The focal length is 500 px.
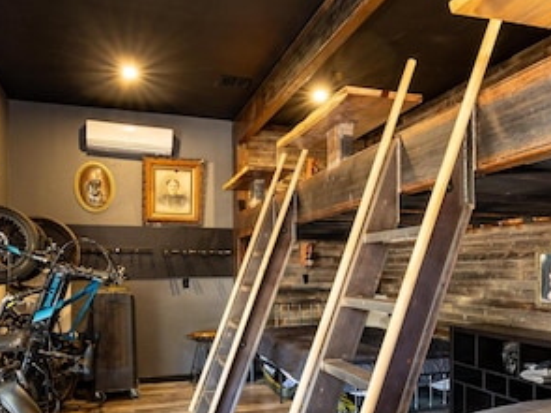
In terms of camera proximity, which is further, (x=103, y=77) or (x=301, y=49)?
(x=103, y=77)

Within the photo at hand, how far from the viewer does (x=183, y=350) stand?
17.3 feet

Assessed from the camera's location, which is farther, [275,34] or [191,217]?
[191,217]

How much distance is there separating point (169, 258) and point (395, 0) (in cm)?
344

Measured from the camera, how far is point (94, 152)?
17.3ft

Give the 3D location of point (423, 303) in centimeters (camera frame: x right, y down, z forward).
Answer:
(49, 32, 159)

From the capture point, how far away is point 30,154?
16.7ft

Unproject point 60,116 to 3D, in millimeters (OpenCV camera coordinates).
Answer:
(-2093, -832, 5226)

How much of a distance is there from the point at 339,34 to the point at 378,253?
5.13ft

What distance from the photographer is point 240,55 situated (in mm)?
4057

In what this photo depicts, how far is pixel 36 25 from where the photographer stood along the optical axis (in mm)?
3648

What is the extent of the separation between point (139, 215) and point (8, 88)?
159 cm

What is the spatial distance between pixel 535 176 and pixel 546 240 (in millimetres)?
1951

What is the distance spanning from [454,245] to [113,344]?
3667 mm

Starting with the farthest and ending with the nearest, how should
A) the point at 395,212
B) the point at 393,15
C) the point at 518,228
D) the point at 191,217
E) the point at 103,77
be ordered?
1. the point at 191,217
2. the point at 103,77
3. the point at 518,228
4. the point at 393,15
5. the point at 395,212

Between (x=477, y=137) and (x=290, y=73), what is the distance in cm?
247

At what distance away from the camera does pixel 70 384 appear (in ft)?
13.7

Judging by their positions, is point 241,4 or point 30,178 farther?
point 30,178

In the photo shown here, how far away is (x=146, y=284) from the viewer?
5.33 meters

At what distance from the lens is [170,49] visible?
3960 mm

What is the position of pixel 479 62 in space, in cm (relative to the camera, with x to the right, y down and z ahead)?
(63, -43, 158)

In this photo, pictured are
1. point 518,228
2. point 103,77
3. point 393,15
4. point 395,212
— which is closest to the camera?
point 395,212

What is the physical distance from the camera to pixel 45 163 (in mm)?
5138
